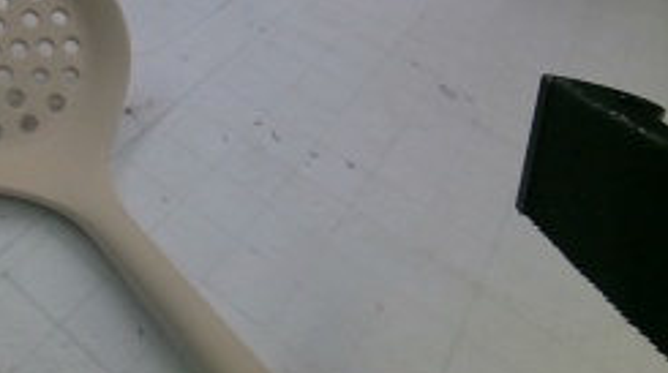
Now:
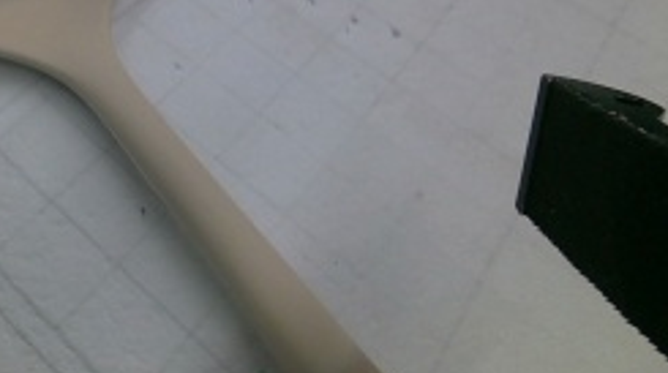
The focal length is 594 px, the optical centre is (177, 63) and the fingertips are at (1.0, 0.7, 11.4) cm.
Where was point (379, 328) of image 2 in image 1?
out of view
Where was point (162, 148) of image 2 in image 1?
[155, 273]
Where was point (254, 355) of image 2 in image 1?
out of view
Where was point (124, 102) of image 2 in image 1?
[121, 233]
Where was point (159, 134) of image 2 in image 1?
[153, 261]
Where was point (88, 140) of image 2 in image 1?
[90, 268]
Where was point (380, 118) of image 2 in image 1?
[341, 240]
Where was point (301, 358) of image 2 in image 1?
out of view
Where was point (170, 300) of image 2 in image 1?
out of view
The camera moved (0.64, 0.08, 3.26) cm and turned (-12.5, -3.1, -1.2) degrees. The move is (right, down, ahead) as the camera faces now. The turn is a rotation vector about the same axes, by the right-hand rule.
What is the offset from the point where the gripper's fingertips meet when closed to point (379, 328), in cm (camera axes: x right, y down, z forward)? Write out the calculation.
Match in image 1: out of view, so can't triangulate
Estimated depth ~ 14.2 cm
Right of the camera = (x - centre x) * depth / focal length = (379 - 177) * 14.2 / 594 = 4.8 cm
Down from the camera = (y - centre y) * depth / focal length = (328 - 63) * 14.2 / 594 = 6.3 cm
Offset = (right, down, depth) - fingertips = (4.8, 6.3, 14.2) - (1.0, 0.7, 11.4) = (3.8, 5.6, 2.8) cm
Would the fingertips close on that exact spot? no
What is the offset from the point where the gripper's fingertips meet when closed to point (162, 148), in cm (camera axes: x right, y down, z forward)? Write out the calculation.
Match in image 1: (155, 273)
Lens distortion: small
Without the rotation = (155, 273) rotated by (12.5, 3.1, 1.2) degrees = (185, 135)
Disparity in x = 185 - 162 = 23 px
Pixels from centre = 185 - 177 = 8 px
Depth = (focal length * move right - pixels from centre * move ahead) / disparity = (594 * 0.64 - 8 * 3.26) / 23 = (380.16 - 26.08) / 23 = 354.08 / 23 = 15.4 cm
Right of the camera = (x - centre x) * depth / focal length = (162 - 177) * 15.4 / 594 = -0.4 cm
Down from the camera = (y - centre y) * depth / focal length = (148 - 63) * 15.4 / 594 = 2.2 cm
Offset = (right, down, depth) - fingertips = (-0.4, 2.2, 15.4) - (1.0, 0.7, 11.4) = (-1.4, 1.5, 4.0) cm
Would the fingertips close on that exact spot? no
